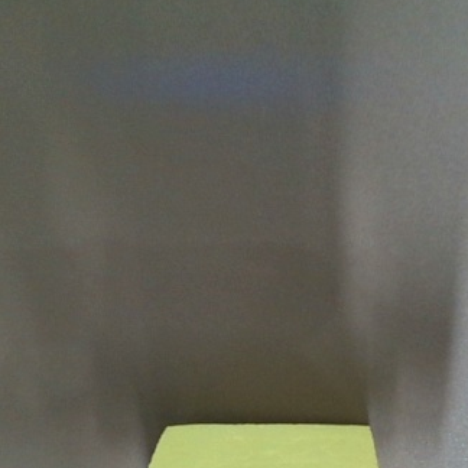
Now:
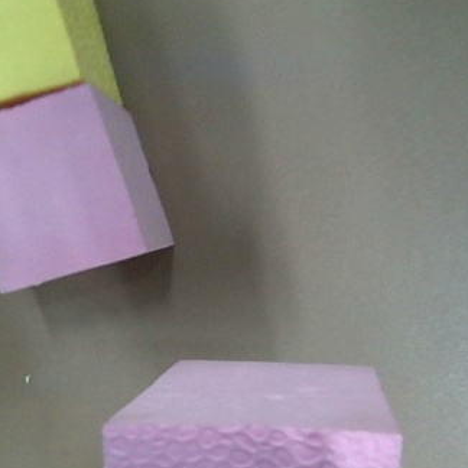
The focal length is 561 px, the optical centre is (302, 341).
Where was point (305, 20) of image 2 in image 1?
out of view
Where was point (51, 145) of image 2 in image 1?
out of view
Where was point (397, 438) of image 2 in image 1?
moved
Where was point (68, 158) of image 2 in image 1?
out of view
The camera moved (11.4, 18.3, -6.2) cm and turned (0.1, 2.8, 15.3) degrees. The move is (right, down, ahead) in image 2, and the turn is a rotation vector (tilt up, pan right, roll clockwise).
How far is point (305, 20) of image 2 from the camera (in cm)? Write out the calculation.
Match in image 1: out of view, so can't triangulate
Estimated depth ~ 23.8 cm
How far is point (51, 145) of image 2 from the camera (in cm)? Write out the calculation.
Match in image 1: out of view, so can't triangulate
Estimated depth ~ 19.7 cm
